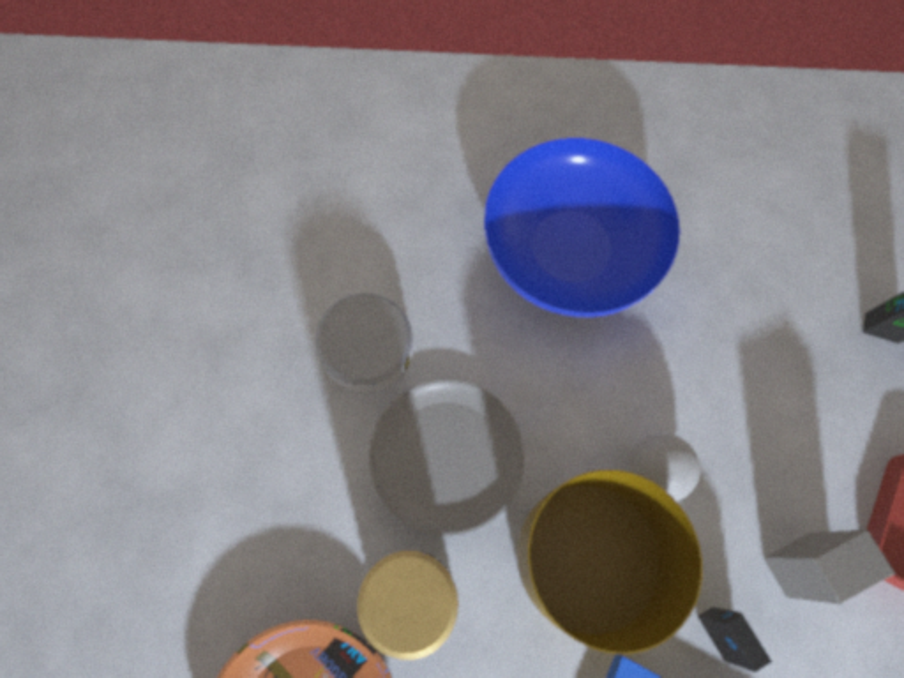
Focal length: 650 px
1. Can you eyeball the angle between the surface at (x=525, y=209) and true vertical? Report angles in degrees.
63
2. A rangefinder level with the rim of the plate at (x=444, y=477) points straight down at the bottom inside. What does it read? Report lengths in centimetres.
1.1
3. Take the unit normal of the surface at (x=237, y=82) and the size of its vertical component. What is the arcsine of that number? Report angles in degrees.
90
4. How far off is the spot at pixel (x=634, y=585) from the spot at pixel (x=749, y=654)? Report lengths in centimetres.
9.4
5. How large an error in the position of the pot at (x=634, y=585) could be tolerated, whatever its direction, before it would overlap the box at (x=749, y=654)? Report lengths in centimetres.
3.7
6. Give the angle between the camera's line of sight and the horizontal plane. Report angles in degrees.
72
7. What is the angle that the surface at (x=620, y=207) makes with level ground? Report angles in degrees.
29
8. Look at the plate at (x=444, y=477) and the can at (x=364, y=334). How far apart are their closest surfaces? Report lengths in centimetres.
1.4
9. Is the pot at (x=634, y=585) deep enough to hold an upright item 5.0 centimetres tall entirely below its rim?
yes
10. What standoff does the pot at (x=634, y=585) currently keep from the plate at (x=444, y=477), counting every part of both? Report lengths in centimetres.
1.8
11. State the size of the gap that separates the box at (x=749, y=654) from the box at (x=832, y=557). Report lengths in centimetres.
5.8
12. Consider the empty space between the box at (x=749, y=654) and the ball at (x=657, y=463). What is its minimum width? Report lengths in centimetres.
8.8
